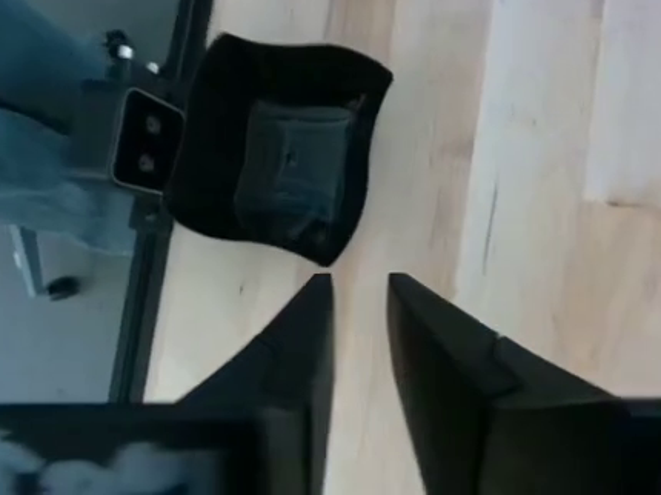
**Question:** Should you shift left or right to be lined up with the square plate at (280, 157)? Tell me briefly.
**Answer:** Hmm, left.

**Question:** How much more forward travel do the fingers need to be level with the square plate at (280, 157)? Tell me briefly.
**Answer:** About 14.1 centimeters, forward only.

